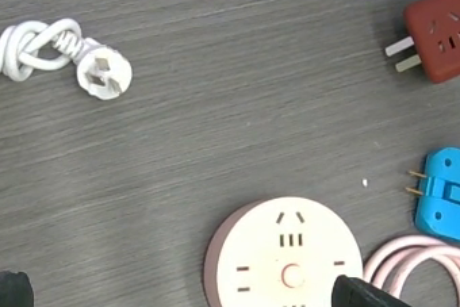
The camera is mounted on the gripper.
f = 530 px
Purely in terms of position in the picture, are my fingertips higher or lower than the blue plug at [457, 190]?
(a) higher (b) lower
(b)
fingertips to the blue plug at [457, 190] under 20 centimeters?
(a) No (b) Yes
(a)
